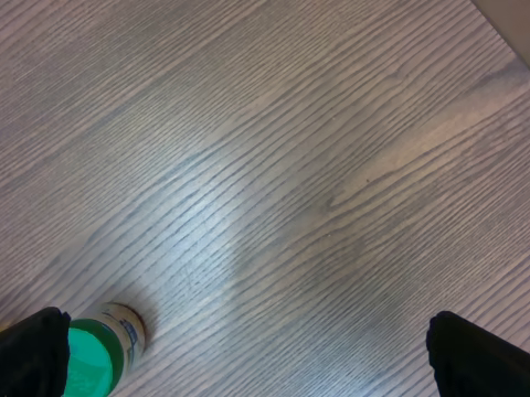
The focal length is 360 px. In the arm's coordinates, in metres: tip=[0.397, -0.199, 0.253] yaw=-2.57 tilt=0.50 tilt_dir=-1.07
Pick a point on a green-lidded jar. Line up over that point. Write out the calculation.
Green-lidded jar: pixel (107, 334)
Where the gripper would land: (248, 251)
Offset right in the image ≈ -0.109 m
Offset up in the image ≈ -0.058 m
Image right, in the arm's axes = (cos(yaw), sin(yaw)) = (cos(-2.57), sin(-2.57)) = (-0.841, -0.541)
Image up, in the arm's axes = (-sin(yaw), cos(yaw)) = (0.541, -0.841)
Move = offset right · image right + offset up · image up = -0.109 · (-0.841, -0.541) + (-0.058) · (0.541, -0.841) = (0.060, 0.108) m
New position = tip + move = (0.397, -0.199) + (0.060, 0.108) = (0.457, -0.091) m
Distance to move = √(0.060² + 0.108²) = 0.124 m
Lined up to begin with (within 0.02 m)? 0.124 ≥ 0.02, so no
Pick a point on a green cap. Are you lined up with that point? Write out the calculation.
Green cap: pixel (89, 371)
Where the gripper would land: (248, 251)
Offset right in the image ≈ -0.117 m
Offset up in the image ≈ -0.083 m
Image right, in the arm's axes = (cos(yaw), sin(yaw)) = (cos(-2.57), sin(-2.57)) = (-0.841, -0.541)
Image up, in the arm's axes = (-sin(yaw), cos(yaw)) = (0.541, -0.841)
Move = offset right · image right + offset up · image up = -0.117 · (-0.841, -0.541) + (-0.083) · (0.541, -0.841) = (0.053, 0.133) m
New position = tip + move = (0.397, -0.199) + (0.053, 0.133) = (0.450, -0.066) m
Distance to move = √(0.053² + 0.133²) = 0.143 m
Lined up (within 0.02 m)? 0.143 ≥ 0.02, so no
